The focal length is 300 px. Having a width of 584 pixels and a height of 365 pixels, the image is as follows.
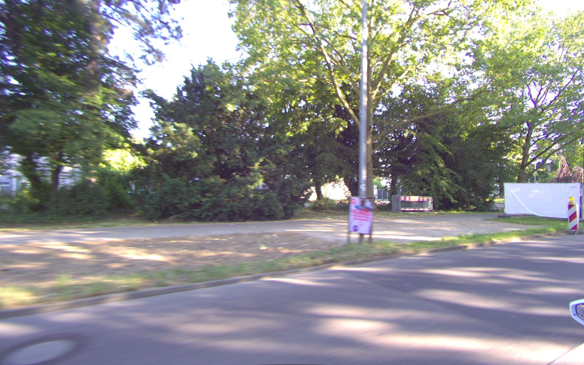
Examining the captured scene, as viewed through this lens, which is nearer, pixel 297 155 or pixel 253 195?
pixel 253 195

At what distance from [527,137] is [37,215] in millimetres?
38664

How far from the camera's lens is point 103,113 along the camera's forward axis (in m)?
13.2

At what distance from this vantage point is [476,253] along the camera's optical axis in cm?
821

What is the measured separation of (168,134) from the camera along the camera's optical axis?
1237cm

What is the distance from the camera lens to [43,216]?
1374 cm

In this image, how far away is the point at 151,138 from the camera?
542 inches

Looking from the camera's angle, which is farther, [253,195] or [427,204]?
[427,204]

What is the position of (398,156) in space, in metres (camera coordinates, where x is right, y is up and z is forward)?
(7.89, 2.04, 22.55)

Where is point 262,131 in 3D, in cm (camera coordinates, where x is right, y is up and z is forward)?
(-165, 269, 1586)

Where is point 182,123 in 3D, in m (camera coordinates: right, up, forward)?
(-4.99, 2.62, 13.39)

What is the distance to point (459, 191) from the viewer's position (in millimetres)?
23537

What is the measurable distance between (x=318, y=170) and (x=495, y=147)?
2114cm

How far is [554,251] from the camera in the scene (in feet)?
28.4

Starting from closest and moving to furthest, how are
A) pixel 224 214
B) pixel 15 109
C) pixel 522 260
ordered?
pixel 522 260
pixel 224 214
pixel 15 109

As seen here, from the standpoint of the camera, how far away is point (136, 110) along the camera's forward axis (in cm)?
1691

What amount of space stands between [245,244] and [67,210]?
334 inches

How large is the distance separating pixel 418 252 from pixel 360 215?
1.84m

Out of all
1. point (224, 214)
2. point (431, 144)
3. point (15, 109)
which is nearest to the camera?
point (224, 214)

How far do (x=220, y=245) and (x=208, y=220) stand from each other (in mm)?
4529

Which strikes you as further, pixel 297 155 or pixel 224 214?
pixel 297 155

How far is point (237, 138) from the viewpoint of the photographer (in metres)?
15.4

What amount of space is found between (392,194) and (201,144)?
45.8ft
